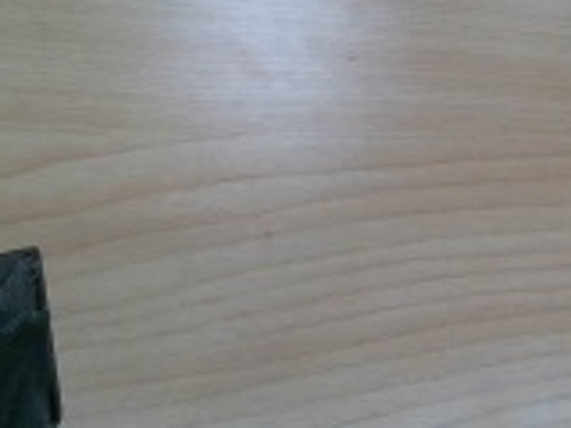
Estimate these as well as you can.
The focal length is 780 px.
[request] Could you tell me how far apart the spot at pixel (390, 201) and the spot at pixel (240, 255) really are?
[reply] 4cm
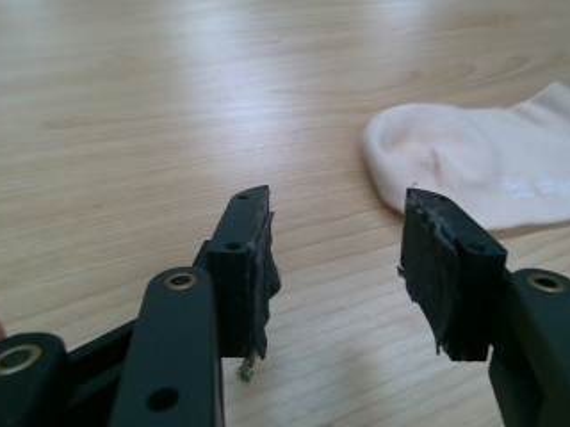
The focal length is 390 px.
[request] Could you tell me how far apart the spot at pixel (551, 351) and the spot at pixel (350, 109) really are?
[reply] 18cm
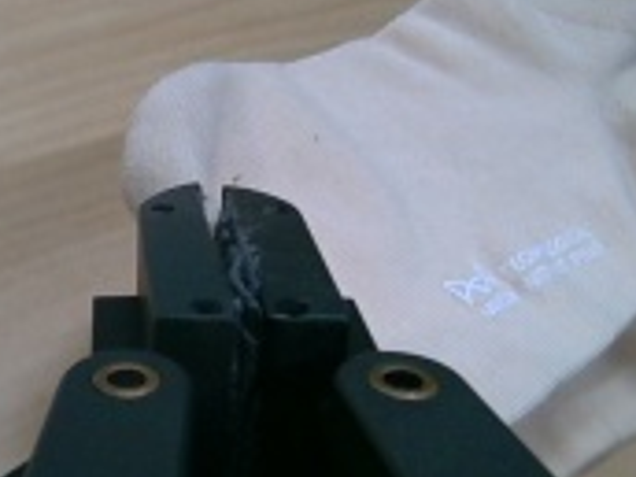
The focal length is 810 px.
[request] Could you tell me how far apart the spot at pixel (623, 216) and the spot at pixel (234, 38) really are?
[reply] 13cm
